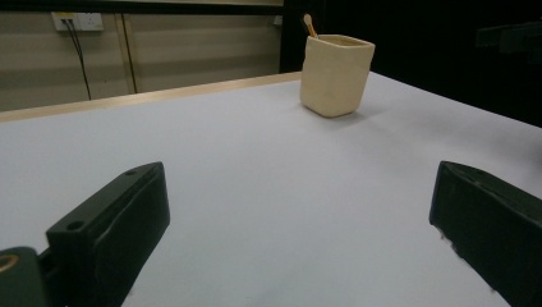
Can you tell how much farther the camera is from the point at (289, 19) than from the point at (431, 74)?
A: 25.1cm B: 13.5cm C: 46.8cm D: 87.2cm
C
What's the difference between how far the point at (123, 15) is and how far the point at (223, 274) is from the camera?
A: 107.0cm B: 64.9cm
A
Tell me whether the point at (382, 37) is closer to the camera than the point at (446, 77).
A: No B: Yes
A
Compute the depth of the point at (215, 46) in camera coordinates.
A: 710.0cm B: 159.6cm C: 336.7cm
B
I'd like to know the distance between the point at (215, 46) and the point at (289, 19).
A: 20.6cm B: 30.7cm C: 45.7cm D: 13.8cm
C
